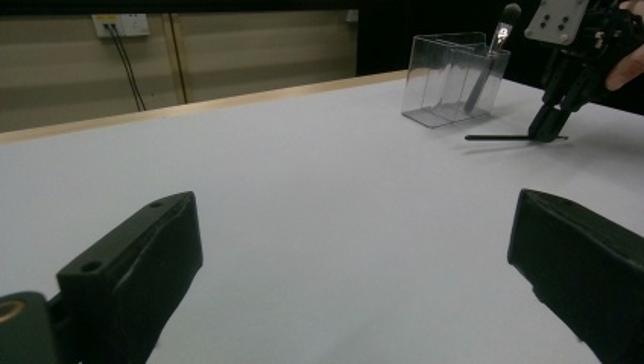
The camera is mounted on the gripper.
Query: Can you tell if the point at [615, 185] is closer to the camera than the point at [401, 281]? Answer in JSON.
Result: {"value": false}
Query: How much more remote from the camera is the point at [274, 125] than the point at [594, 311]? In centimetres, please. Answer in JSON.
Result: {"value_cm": 33.1}
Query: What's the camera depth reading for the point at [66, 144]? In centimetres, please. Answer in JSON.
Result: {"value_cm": 33.4}
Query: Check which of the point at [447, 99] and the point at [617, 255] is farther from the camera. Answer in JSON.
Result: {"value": "point at [447, 99]"}
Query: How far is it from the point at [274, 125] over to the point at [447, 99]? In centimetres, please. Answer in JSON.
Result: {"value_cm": 21.3}
